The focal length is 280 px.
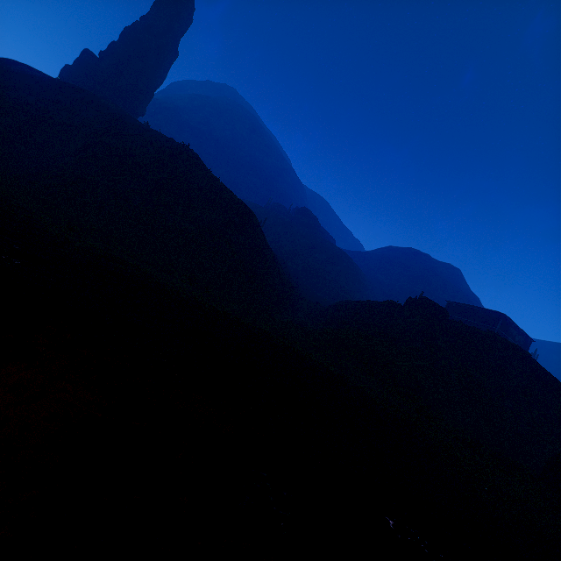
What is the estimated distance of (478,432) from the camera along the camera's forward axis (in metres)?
17.9

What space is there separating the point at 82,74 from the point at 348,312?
54474 millimetres

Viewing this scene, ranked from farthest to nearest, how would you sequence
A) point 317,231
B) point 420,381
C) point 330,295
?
point 317,231, point 330,295, point 420,381

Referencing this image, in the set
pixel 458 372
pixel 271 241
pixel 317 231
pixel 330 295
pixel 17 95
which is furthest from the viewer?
pixel 317 231

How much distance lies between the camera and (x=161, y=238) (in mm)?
22891

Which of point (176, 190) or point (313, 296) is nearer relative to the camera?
point (176, 190)

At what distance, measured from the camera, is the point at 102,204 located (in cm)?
2119

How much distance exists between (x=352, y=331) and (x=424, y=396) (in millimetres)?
7328

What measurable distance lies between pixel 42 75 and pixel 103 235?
34.3 m

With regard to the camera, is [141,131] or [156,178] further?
[141,131]

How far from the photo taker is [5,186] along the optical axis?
1672 cm

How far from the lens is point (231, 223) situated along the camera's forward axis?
27969 mm

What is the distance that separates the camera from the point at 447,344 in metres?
24.1

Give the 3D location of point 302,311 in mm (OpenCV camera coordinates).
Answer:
(2826, 3935, 35469)

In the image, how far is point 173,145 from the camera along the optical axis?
107 ft

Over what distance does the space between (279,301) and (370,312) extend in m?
9.75

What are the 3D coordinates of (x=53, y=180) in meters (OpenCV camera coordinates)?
(-16.79, -7.44, 20.78)

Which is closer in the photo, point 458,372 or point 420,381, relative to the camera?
point 420,381

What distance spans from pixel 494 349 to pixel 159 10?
229 ft

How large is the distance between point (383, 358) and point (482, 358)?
10346 millimetres

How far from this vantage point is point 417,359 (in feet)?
72.2

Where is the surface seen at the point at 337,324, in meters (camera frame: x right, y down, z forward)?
(5.51, 4.25, 26.91)

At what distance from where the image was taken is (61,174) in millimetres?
21672
